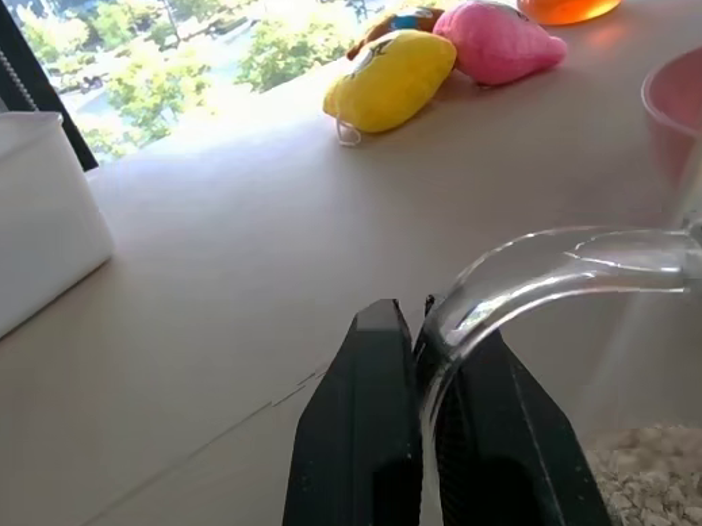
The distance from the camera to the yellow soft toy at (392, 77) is 0.362 m.
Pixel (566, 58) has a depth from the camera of 0.392 m.
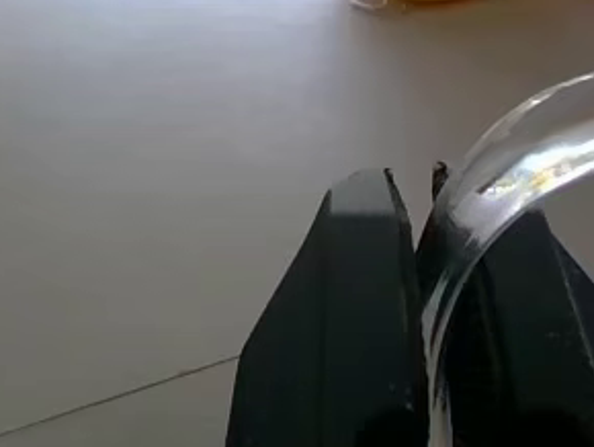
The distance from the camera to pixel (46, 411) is 0.172 m.
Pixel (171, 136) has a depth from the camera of 0.265 m.
